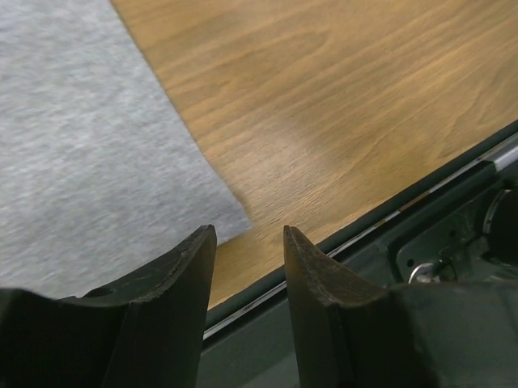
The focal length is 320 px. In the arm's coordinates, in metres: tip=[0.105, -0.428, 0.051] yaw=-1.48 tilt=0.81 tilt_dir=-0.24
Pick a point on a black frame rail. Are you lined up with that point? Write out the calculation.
Black frame rail: pixel (364, 234)
Spot straight below the gripper: (231, 218)
Offset right in the picture ≈ 0.096 m
Offset up in the picture ≈ -0.019 m
Picture right, in the arm's axes = (cos(yaw), sin(yaw)) = (cos(-1.48), sin(-1.48)) = (0.091, -0.996)
Picture up, in the arm's axes = (-sin(yaw), cos(yaw)) = (0.996, 0.091)
Move = offset right * picture right + offset up * picture up = 0.096 * (0.091, -0.996) + (-0.019) * (0.996, 0.091) = (-0.010, -0.097) m
New position = tip + move = (0.105, -0.428) + (-0.010, -0.097) = (0.095, -0.525) m
Distance to move = sqrt((-0.010)^2 + (-0.097)^2) = 0.098 m
Lined up (within 0.02 m)? 0.098 >= 0.02, so no
